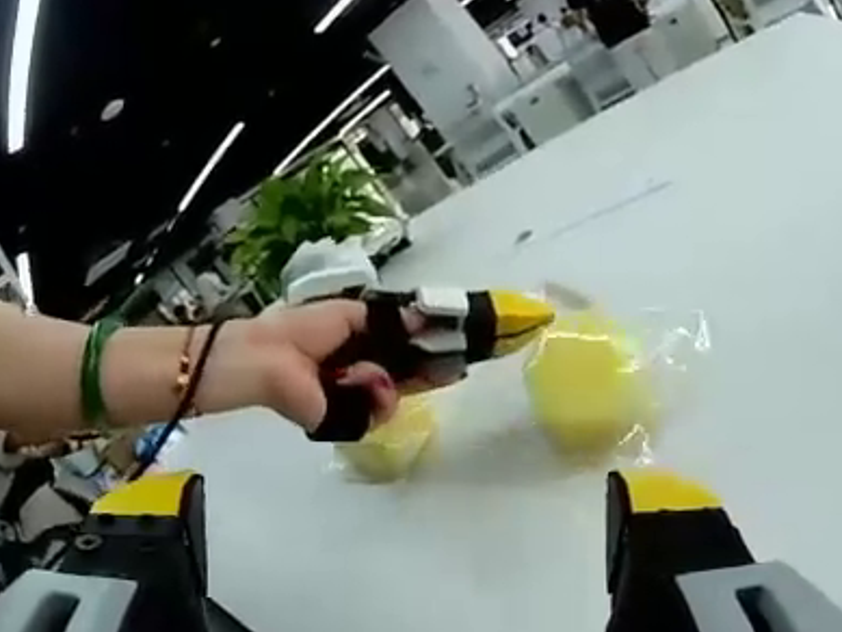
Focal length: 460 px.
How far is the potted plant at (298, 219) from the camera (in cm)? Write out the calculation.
True size ~ 35.9 cm
Opposite edges: (234, 263), (367, 173)
Size in pixels = sqrt((367 - 234)**2 + (263 - 173)**2) = 161 px
Distance from the camera = focal length * true size / size in pixels = 460 * 35.9 / 161 = 102.6 cm
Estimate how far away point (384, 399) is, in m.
0.28
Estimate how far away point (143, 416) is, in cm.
22.5
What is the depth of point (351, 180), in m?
0.96
